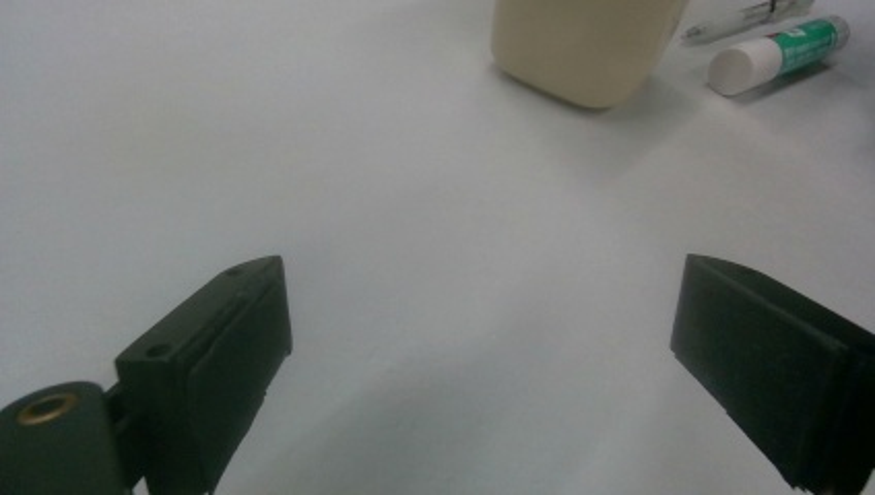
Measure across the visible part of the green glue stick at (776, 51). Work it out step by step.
Real size ≈ 2.3 cm
Edges: (770, 35), (786, 73)
Size in the image = √((786 − 770)² + (73 − 35)²) = 41 px
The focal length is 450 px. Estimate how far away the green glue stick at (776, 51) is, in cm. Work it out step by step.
Depth = focal length × real size ÷ size in the image = 450 × 2.3 ÷ 41 = 25.2 cm
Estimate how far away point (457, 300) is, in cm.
15.9
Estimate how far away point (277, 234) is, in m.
0.172
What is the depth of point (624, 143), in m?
0.220
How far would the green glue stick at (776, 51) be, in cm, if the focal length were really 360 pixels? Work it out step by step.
Depth = focal length × real size ÷ size in the image = 360 × 2.3 ÷ 41 = 20.2 cm
